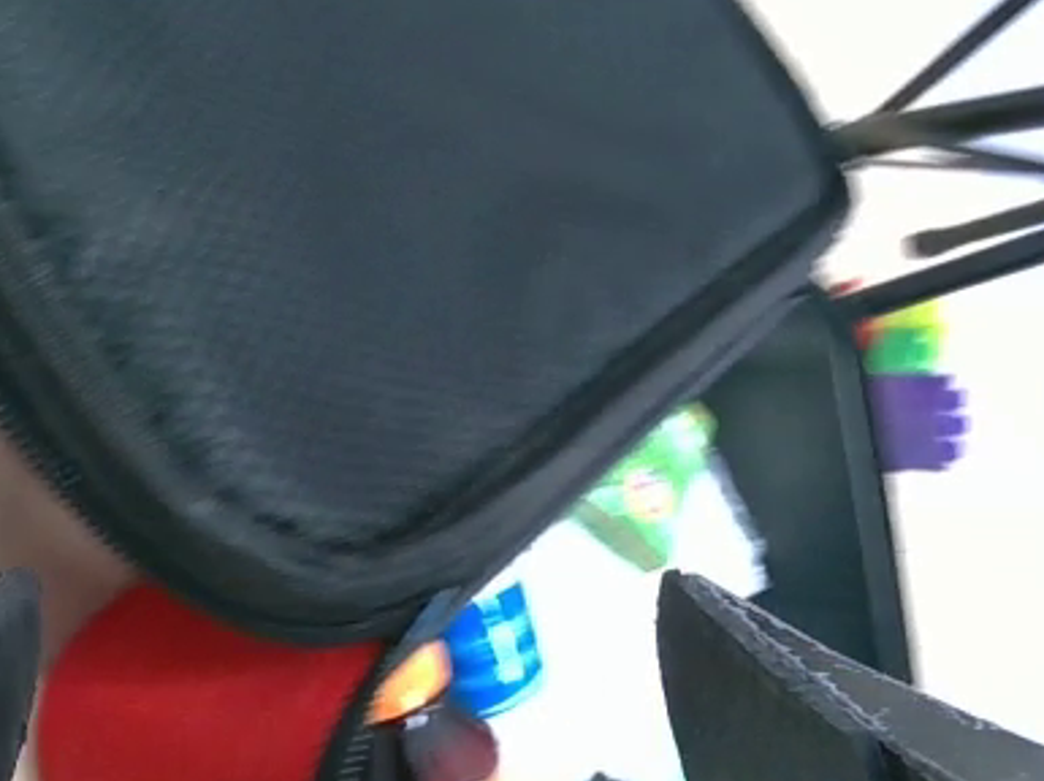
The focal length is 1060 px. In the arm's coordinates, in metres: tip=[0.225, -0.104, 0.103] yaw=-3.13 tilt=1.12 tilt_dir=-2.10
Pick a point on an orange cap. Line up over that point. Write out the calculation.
Orange cap: pixel (413, 698)
Where the gripper would land: (331, 596)
Error right in the image ≈ 0.073 m
Error up in the image ≈ -0.033 m
Image right, in the arm's axes = (cos(yaw), sin(yaw)) = (cos(-3.13), sin(-3.13)) = (-1.000, -0.012)
Image up, in the arm's axes = (-sin(yaw), cos(yaw)) = (0.012, -1.000)
Move = error right · image right + error up · image up = 0.073 · (-1.000, -0.012) + (-0.033) · (0.012, -1.000) = (-0.073, 0.032) m
Goal = tip + move = (0.225, -0.104) + (-0.073, 0.032) = (0.152, -0.072) m
Length of the move = √((-0.073)² + 0.032²) = 0.080 m
Lined up to begin with (within 0.02 m)? 0.080 ≥ 0.02, so no
